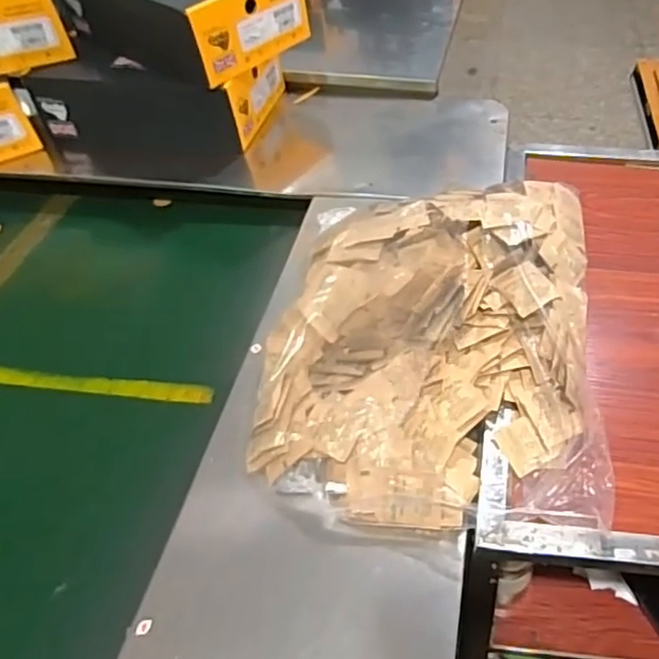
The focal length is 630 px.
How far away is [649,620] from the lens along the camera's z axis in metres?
0.745

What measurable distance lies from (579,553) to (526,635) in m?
0.328

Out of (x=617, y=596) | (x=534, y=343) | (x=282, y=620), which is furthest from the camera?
(x=617, y=596)

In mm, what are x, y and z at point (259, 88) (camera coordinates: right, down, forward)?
(-99, -393, 1047)

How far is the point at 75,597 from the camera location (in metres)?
0.629

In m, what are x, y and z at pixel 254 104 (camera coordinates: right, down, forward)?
(-0.106, -0.365, 1.043)

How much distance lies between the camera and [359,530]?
0.589 metres

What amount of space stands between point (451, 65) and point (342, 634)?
2.541m

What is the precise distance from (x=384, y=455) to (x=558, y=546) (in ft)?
0.562

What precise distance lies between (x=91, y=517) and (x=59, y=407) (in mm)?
155

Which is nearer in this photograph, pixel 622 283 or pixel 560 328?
pixel 560 328

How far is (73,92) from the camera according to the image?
3.378ft

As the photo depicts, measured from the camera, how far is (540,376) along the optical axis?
0.601 meters

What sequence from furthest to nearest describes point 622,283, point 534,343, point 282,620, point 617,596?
point 617,596 → point 622,283 → point 534,343 → point 282,620

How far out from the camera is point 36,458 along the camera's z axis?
0.748m

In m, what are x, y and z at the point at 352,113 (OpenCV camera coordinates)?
(0.050, -0.374, 1.082)

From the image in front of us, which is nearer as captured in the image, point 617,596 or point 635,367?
point 635,367

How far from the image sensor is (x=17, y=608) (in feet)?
2.117

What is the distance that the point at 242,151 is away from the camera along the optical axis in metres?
1.007

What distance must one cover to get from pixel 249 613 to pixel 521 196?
0.501 m

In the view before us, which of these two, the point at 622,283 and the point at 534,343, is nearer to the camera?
the point at 534,343

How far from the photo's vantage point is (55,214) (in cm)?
105.5

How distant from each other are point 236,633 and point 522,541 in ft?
0.811
